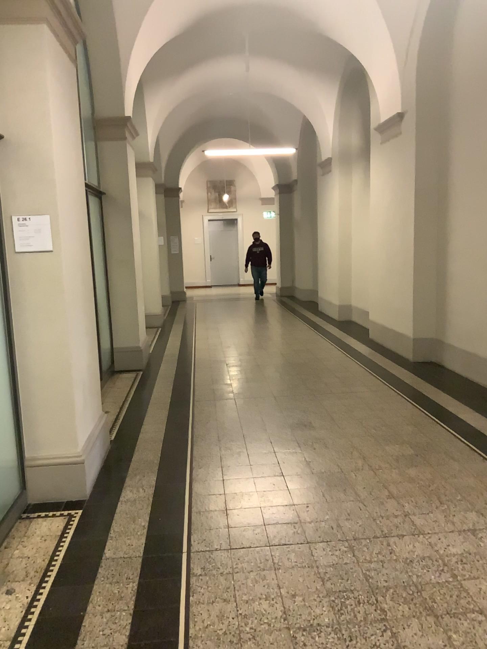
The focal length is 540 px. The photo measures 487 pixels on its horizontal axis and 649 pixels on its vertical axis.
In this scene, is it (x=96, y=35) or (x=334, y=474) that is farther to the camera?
(x=96, y=35)

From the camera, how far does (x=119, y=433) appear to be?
14.4ft

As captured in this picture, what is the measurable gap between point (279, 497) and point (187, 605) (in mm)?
1050

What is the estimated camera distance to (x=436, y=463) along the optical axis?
3.63 meters

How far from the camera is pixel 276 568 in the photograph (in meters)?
2.56

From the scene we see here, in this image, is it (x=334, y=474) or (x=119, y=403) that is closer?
(x=334, y=474)

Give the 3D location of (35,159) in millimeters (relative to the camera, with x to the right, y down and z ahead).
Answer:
(-1180, -899, 3080)

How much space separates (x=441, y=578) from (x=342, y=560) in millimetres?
447

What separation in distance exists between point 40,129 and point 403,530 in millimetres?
2953

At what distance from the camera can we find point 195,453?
3953 mm

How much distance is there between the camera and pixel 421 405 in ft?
15.7

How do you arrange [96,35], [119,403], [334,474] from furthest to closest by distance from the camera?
[119,403] > [96,35] > [334,474]

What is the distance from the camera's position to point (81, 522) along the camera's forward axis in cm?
304

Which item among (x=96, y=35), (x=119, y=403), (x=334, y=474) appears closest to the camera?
(x=334, y=474)

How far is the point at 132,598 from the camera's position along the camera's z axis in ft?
7.81

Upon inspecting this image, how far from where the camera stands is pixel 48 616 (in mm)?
2281

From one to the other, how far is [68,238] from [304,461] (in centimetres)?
215

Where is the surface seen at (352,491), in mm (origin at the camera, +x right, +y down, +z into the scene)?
(669, 1061, 3283)

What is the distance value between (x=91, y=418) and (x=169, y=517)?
1.02 m

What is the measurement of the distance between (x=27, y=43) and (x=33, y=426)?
7.24 feet

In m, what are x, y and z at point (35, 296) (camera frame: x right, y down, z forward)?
(-1.22, -0.12, 3.20)

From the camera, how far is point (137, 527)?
9.68 ft

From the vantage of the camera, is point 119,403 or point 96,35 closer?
point 96,35
